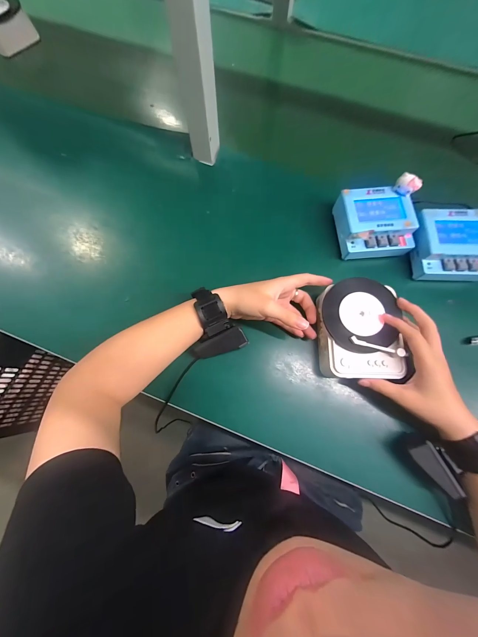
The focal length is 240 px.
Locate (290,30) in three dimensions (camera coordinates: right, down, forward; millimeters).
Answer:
(123, -684, 562)

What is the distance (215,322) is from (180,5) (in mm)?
354

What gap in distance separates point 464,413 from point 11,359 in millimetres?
1133

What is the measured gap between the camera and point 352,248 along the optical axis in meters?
0.359

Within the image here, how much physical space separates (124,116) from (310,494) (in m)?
1.180

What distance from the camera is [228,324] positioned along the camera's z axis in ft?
1.072

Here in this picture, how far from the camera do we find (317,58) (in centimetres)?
58.7

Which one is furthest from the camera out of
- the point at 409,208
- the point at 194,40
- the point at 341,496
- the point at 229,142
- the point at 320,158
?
the point at 229,142

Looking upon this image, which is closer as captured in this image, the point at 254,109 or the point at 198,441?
the point at 198,441

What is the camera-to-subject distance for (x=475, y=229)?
0.347m

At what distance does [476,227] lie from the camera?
346mm

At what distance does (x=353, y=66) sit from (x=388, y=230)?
0.523 meters

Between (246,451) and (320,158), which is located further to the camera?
(320,158)

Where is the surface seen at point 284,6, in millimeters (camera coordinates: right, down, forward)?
(101, -699, 532)

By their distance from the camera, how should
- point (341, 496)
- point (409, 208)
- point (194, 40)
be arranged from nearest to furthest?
1. point (194, 40)
2. point (409, 208)
3. point (341, 496)

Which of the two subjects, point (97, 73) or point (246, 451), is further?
point (97, 73)

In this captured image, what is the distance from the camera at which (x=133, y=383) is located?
0.314m

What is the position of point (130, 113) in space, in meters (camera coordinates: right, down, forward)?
(-0.370, -0.704, 0.813)

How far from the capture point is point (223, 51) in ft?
2.030

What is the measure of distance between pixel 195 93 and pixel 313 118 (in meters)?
0.444

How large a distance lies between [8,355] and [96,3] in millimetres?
1440

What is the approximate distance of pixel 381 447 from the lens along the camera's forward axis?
0.328m

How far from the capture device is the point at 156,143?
84.9 cm
